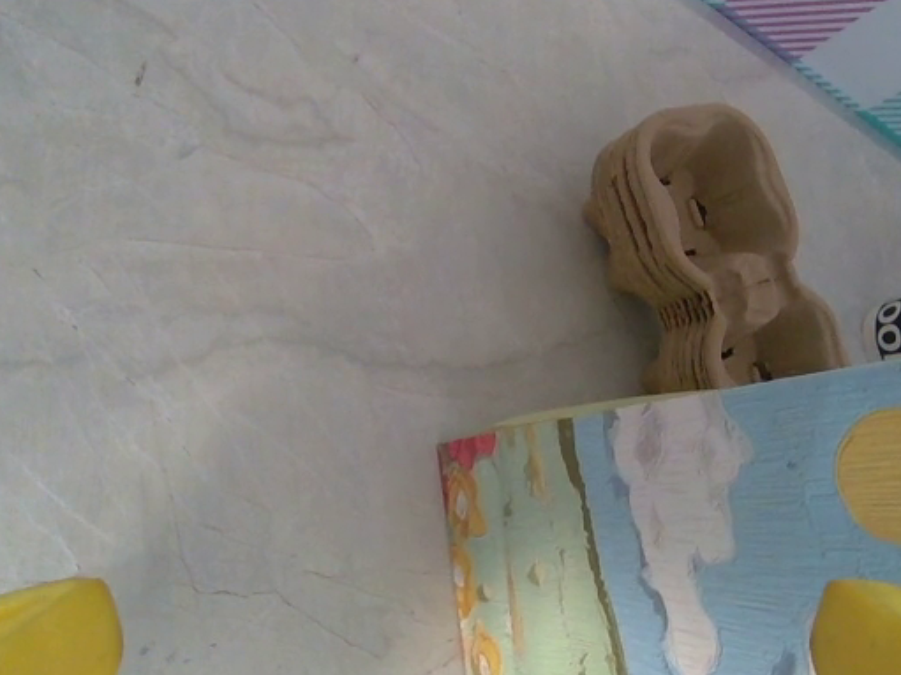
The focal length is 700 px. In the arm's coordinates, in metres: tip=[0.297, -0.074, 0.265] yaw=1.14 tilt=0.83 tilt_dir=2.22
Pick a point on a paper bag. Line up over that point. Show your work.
Paper bag: pixel (736, 584)
Going straight down, the gripper lands at: (205, 561)
Gap right in the picture ≈ 0.112 m
Gap up in the picture ≈ -0.002 m
Picture right, in the arm's axes = (cos(yaw), sin(yaw)) = (cos(1.14), sin(1.14)) = (0.418, 0.909)
Picture up, in the arm's axes = (-sin(yaw), cos(yaw)) = (-0.909, 0.418)
Move = gap right · picture right + gap up · picture up = 0.112 · (0.418, 0.909) + (-0.002) · (-0.909, 0.418) = (0.049, 0.101) m
New position = tip + move = (0.297, -0.074) + (0.049, 0.101) = (0.346, 0.027) m
Length of the move = √(0.049² + 0.101²) = 0.112 m
Already lined up (within 0.02 m)? 0.112 ≥ 0.02, so no
